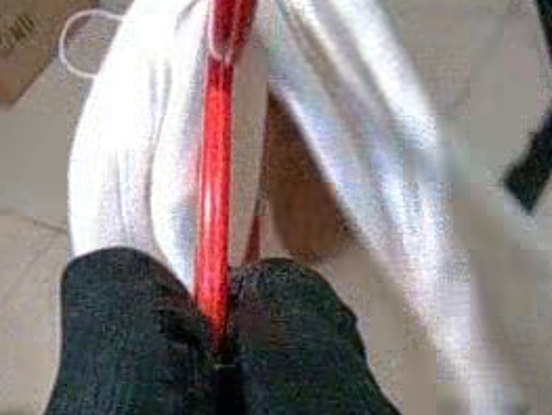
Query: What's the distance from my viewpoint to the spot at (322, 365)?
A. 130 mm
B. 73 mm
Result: B
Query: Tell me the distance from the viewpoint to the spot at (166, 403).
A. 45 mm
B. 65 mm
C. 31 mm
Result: B
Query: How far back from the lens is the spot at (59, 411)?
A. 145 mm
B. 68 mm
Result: B
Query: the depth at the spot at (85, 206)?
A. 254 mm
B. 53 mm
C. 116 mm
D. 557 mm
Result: C
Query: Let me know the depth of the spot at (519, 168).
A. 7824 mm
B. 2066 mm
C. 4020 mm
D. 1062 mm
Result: D
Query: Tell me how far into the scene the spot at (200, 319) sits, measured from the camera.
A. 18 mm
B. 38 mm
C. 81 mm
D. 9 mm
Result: C
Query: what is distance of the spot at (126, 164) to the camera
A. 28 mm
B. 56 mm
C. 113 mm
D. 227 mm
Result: C
